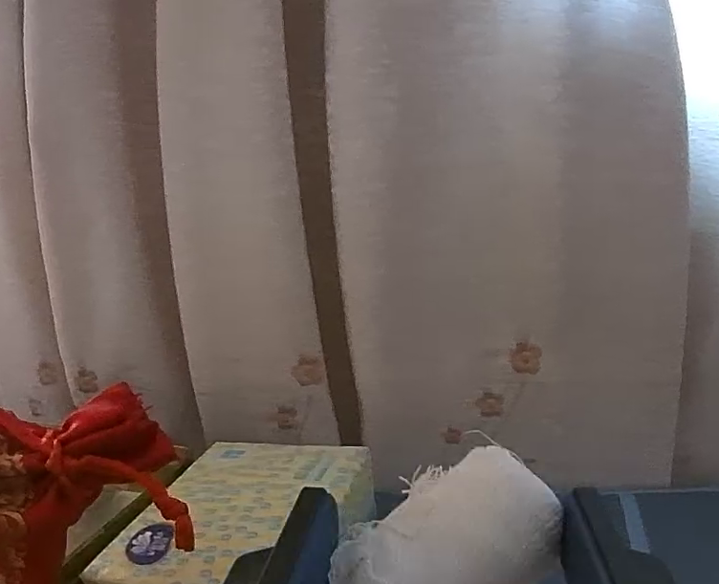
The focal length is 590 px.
Measured from the camera, the spot at (387,77) is 29.0cm away.
The estimated distance from the spot at (555,421) to the spot at (712,183) is 16.1cm.
Along the camera's viewing axis, the spot at (525,486) is 10.2cm out.
The range from the camera to the spot at (587,88) is 26.0cm.
The spot at (666,292) has a depth from the camera of 27.7cm.
The camera's distance to the spot at (555,421) comes out to 31.7cm.
In the real scene, the spot at (587,88) and the spot at (435,550) are separated by 24.2cm, point to point.
In this image, the depth of the spot at (435,550) is roughly 9.2cm.
